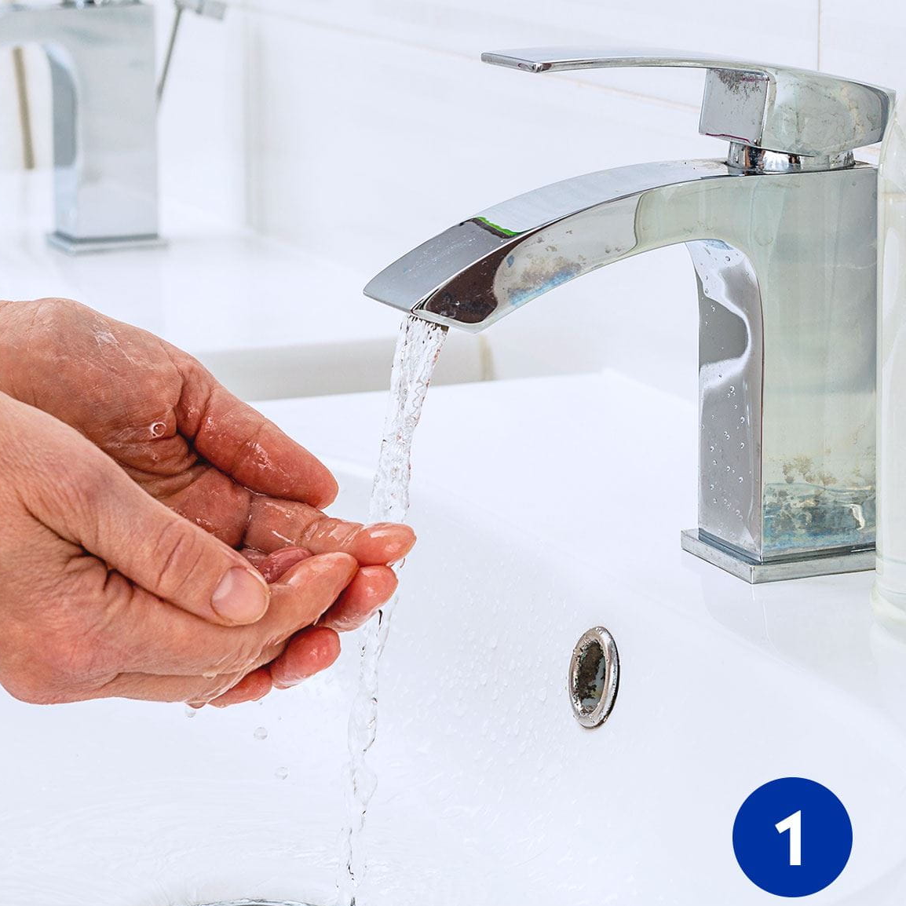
> the depth at the chrome faucet at 746,294?
A. 756 mm
B. 1272 mm
A.
> how far away is point 306,473 from the camera in this shot
A. 394 mm
B. 189 mm
C. 1720 mm
D. 823 mm
D.
> Roughly how far is the chrome faucet at 746,294 from point 306,473 in the actual scene?
A. 43 mm
B. 162 mm
C. 22 mm
D. 83 mm
B.
> Please report the distance between the lens and point 432,659.
A. 872 mm
B. 1664 mm
A.
> Tell me how far into the scene point 308,798 sits, measured from the camera.
A. 831 mm
B. 1246 mm
A.
> depth of point 593,345
A. 734 mm
B. 518 mm
C. 366 mm
D. 1040 mm
D.
